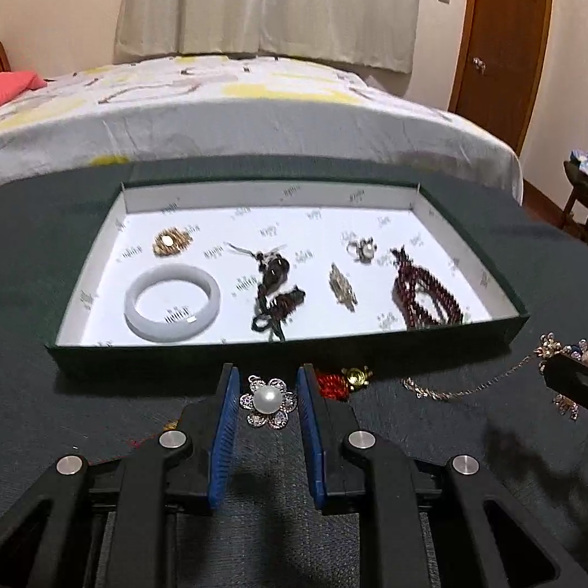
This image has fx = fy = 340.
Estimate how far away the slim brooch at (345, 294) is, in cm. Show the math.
Actual size ≈ 4.0 cm
Opposite edges: (330, 266), (354, 311)
Size in the image = sqrt((354 - 330)^2 + (311 - 266)^2) = 51 px
Depth = focal length * actual size / size in the image = 340 * 4.0 / 51 = 26.7 cm
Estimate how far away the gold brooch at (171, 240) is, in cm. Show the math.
Actual size ≈ 3.5 cm
Opposite edges: (152, 245), (191, 236)
Size in the image = sqrt((191 - 152)^2 + (245 - 236)^2) = 40 px
Depth = focal length * actual size / size in the image = 340 * 3.5 / 40 = 29.8 cm
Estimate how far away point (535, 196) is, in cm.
197.1
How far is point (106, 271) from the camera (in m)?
0.258
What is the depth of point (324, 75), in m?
1.010
